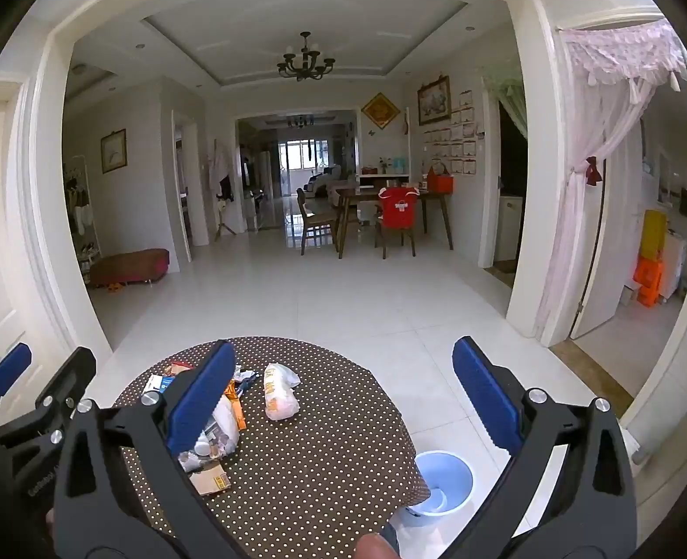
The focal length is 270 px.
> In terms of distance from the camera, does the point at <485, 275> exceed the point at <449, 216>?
No
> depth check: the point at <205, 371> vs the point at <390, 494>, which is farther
The point at <390, 494>
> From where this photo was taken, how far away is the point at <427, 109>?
318 cm
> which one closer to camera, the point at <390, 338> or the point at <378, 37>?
The point at <390, 338>
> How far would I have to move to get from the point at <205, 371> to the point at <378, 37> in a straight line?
362 cm
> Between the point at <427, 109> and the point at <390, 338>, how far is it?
328 cm
